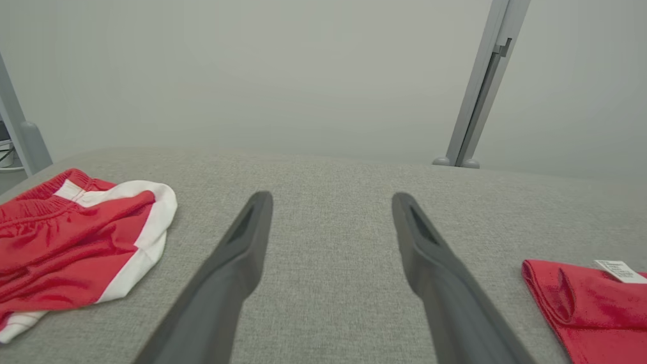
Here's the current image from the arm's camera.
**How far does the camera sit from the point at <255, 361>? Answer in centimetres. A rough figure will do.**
Approx. 18 centimetres.

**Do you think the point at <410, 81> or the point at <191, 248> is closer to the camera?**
The point at <191, 248>.

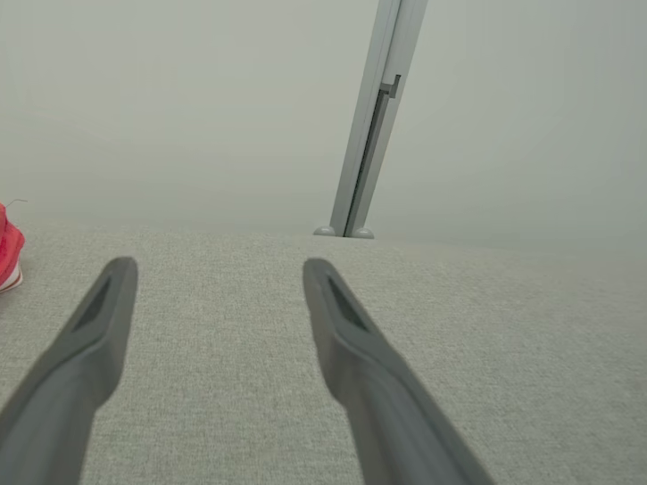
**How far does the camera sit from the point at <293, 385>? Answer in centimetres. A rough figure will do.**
Approx. 26 centimetres.

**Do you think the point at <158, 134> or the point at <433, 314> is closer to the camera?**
The point at <433, 314>.

